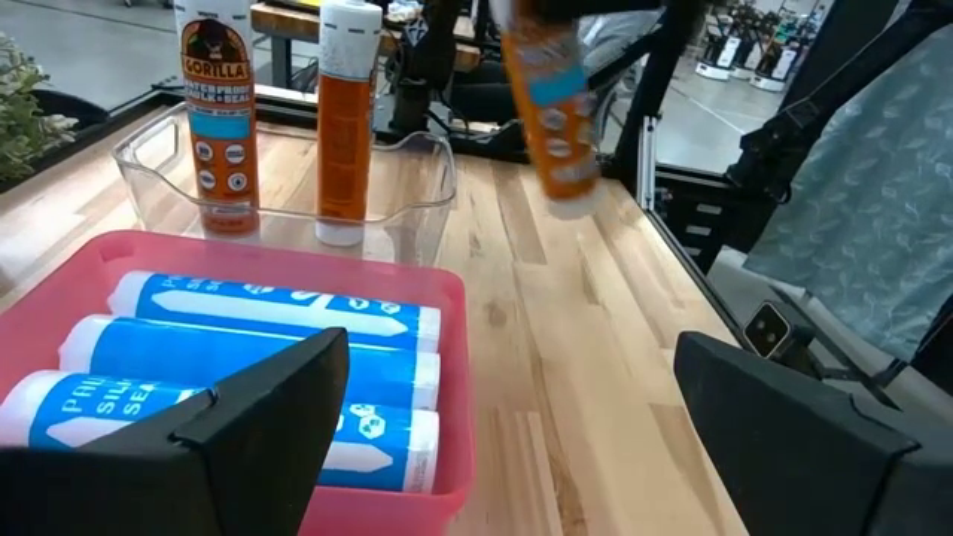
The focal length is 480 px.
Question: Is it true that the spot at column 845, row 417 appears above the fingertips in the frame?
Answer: No.

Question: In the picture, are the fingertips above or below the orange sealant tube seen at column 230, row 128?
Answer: The fingertips appear below the orange sealant tube seen at column 230, row 128 in the picture.

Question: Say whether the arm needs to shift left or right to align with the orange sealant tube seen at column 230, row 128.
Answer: I'd say left.

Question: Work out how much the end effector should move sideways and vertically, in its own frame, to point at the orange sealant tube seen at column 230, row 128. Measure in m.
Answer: It's 0.206 metres to the left and 0.033 metres up.

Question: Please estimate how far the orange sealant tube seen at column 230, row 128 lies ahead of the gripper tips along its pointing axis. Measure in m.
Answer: 0.292 metres.

